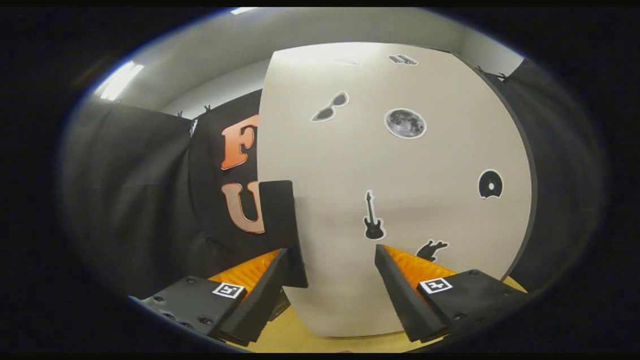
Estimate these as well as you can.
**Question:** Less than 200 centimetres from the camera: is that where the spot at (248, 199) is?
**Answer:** yep

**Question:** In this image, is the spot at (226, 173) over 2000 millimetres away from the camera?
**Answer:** nope

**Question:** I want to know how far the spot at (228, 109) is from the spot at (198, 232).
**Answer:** Roughly 89.0 centimetres in a straight line.

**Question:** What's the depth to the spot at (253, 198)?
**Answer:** About 83.1 centimetres from the camera.

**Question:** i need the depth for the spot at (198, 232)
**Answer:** The camera is 89.5 centimetres from the spot at (198, 232).

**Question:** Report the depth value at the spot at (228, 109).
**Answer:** It's roughly 101.4 centimetres from the lens.

